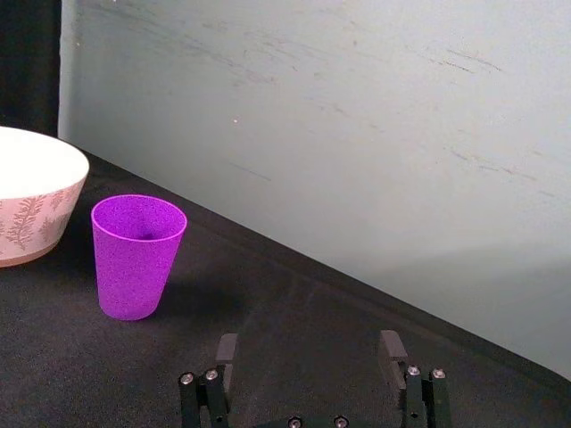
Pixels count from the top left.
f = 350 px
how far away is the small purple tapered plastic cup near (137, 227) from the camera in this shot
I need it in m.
~0.289 m.
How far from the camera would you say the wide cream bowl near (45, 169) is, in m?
~0.336 m.
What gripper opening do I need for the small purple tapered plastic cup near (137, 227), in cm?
~5.5 cm.
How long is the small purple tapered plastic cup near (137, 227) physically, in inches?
~3.9 in.
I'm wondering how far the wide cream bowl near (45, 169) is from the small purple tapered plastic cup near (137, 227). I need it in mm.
~132 mm.
